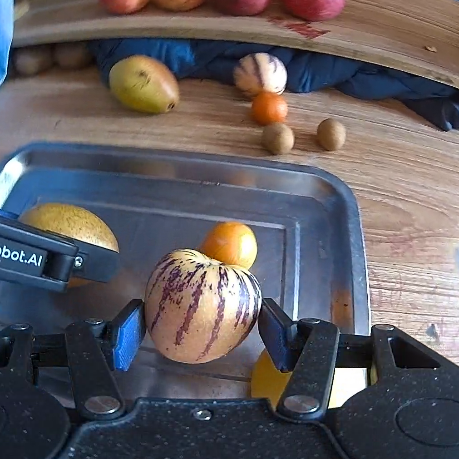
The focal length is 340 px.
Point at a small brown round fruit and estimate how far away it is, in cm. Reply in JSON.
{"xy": [278, 136], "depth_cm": 26.5}
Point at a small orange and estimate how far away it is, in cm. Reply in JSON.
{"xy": [229, 242], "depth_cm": 19.7}
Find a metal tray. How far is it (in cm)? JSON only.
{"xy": [159, 201], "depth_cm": 25.1}
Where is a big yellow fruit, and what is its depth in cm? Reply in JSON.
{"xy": [73, 222], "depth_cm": 18.0}
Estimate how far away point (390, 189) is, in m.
0.255
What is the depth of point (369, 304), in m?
0.185
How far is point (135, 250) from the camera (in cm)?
22.7
